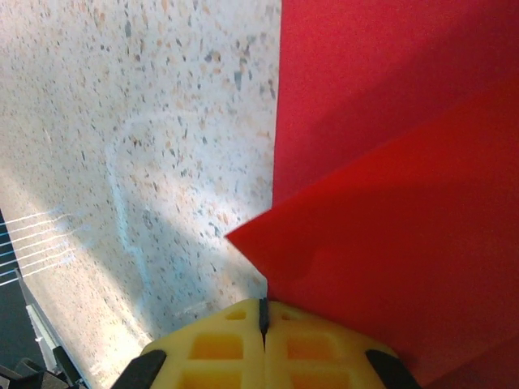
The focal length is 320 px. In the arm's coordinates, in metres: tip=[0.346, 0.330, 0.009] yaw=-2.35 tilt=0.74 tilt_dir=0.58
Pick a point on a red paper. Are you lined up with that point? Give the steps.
Red paper: at (397, 249)
Where the gripper would land if it went straight down: (268, 313)
Offset right in the image ≈ 0.034 m
Offset up in the image ≈ 0.034 m
Image right, in the arm's axes = (cos(yaw), sin(yaw)) = (cos(-2.35), sin(-2.35)) = (-0.703, -0.711)
Image up, in the arm's axes = (-sin(yaw), cos(yaw)) = (0.711, -0.703)
Move = offset right × image right + offset up × image up = 0.034 × (-0.703, -0.711) + 0.034 × (0.711, -0.703) = (0.000, -0.048) m
New position = tip + move = (0.346, 0.330) + (0.000, -0.048) = (0.346, 0.282) m
Length of the move = √(0.000² + (-0.048)²) = 0.048 m
Lined up (within 0.02 m)? 0.048 ≥ 0.02, so no
